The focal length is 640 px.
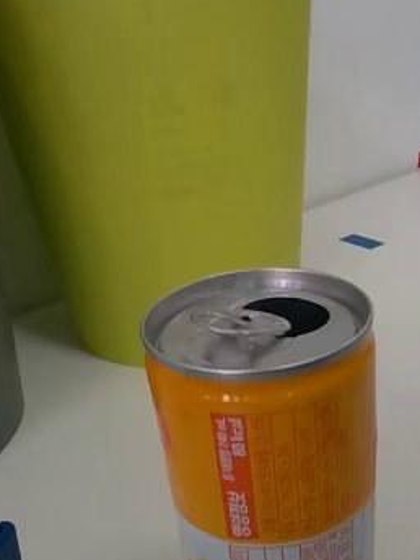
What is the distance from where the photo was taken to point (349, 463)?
13.5 centimetres

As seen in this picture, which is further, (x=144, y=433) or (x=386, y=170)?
(x=386, y=170)

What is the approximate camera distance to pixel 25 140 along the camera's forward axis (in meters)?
0.357

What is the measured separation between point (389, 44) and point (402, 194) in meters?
0.148

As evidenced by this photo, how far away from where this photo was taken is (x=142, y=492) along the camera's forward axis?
28.7cm

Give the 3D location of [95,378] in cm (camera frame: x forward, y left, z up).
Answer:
(39.1, 6.9, -6.0)

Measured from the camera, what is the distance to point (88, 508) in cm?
28.2

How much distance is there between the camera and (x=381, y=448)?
295 millimetres

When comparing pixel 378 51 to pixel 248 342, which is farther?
pixel 378 51

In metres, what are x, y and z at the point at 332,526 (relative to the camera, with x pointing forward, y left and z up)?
(0.138, -0.028, -0.056)

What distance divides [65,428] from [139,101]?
0.172 m

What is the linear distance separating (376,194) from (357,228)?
10.3 centimetres

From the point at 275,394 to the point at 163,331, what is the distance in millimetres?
32

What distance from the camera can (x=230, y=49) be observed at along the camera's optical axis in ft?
1.045

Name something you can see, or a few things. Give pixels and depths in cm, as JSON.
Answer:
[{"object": "can", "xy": [269, 497], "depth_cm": 13.2}]

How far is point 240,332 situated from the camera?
139 millimetres

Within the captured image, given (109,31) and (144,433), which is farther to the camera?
(144,433)

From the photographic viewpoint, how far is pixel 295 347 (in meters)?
0.131
